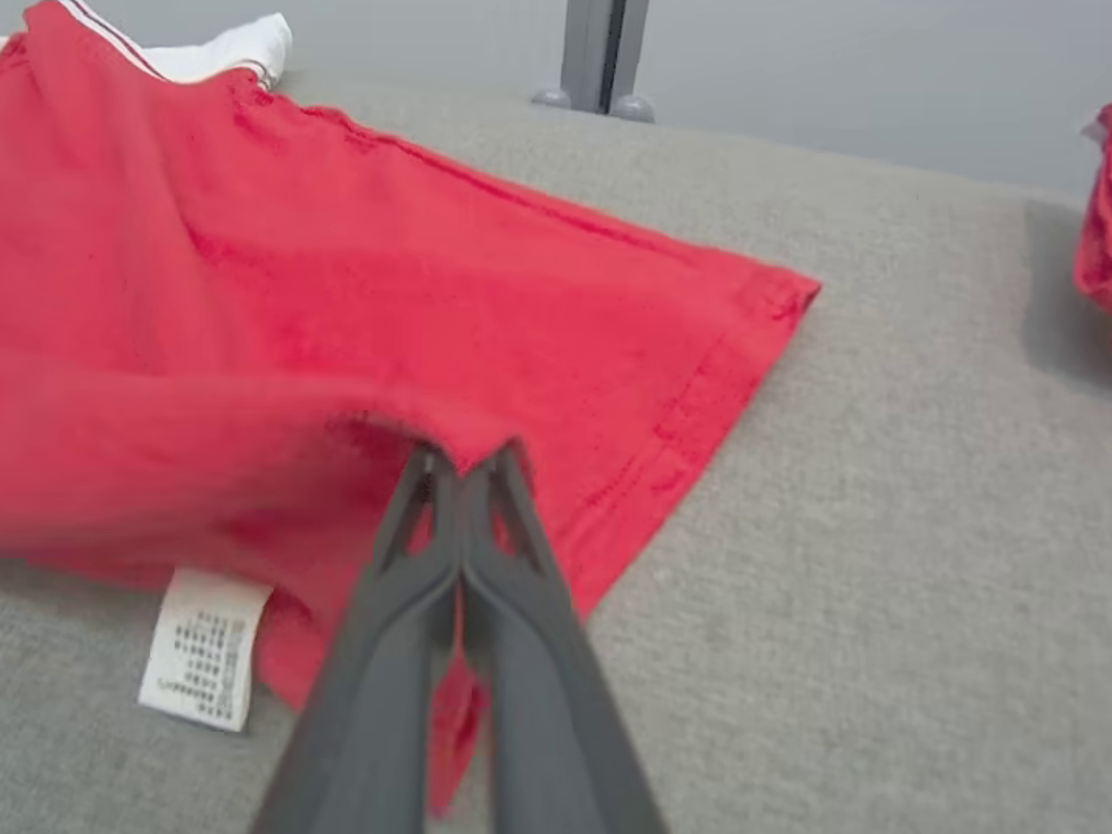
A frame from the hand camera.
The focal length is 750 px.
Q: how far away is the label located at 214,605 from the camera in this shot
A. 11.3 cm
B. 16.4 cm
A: B.
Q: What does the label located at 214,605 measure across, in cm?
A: 2.3 cm
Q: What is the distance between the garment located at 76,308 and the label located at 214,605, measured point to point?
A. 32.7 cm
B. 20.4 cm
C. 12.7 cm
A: C.
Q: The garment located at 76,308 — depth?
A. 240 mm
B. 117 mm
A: A.
